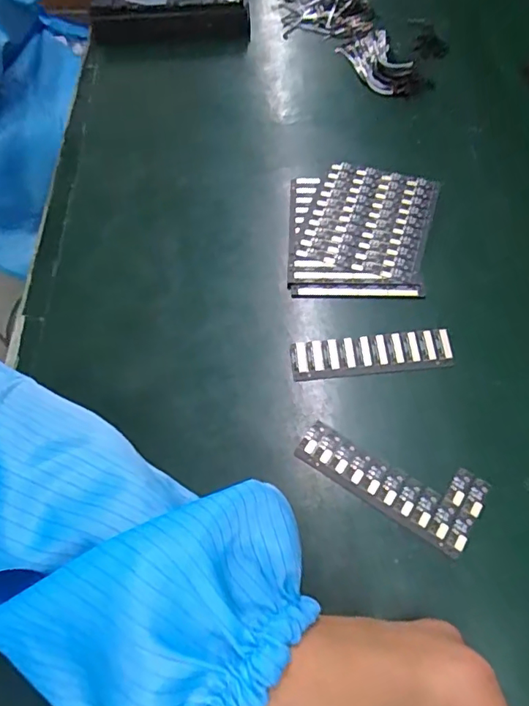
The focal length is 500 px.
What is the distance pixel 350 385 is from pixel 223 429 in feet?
0.265

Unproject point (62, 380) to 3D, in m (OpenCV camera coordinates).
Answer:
(-0.125, 0.016, 0.317)

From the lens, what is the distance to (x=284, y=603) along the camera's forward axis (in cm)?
20.3

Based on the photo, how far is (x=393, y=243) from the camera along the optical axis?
35.3 cm

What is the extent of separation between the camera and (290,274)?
34.6 centimetres

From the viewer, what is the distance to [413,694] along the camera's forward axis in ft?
0.577

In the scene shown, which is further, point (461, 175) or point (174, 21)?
point (174, 21)

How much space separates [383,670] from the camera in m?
0.181

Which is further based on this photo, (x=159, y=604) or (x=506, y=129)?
(x=506, y=129)

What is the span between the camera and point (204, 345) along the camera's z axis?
1.075 ft

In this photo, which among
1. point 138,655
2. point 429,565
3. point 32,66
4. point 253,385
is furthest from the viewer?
point 32,66

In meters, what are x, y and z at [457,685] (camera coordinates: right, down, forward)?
(0.067, 0.115, 0.177)

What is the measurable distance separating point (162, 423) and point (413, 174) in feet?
0.878

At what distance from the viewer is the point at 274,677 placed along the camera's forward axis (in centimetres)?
17.8

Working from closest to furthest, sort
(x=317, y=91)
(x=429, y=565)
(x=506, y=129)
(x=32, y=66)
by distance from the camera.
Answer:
1. (x=429, y=565)
2. (x=506, y=129)
3. (x=317, y=91)
4. (x=32, y=66)

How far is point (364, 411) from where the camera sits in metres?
0.300

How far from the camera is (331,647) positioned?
0.192 metres

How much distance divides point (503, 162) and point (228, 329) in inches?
10.71

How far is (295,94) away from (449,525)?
0.399 m

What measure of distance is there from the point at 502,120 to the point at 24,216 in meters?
0.607

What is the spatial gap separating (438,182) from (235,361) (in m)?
0.216

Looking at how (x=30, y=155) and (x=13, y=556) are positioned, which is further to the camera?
(x=30, y=155)

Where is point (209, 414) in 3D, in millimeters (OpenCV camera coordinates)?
(-33, 37, 306)
